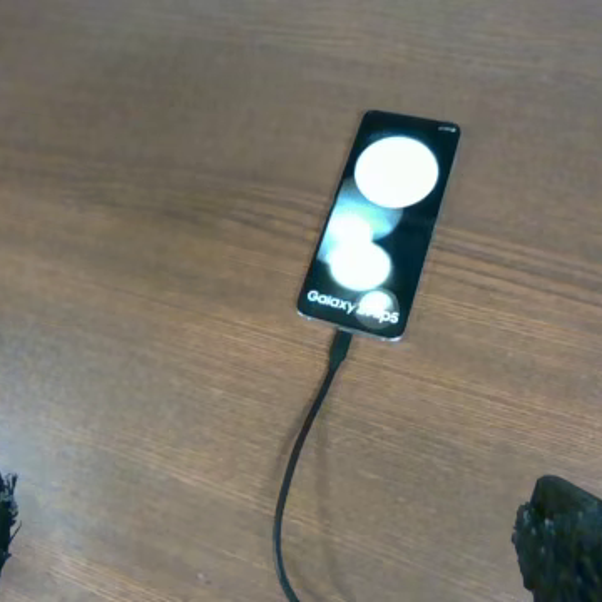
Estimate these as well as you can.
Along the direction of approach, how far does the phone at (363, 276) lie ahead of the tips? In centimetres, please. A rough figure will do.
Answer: 26
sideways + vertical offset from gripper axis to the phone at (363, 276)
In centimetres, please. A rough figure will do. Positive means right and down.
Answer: [6, 6]
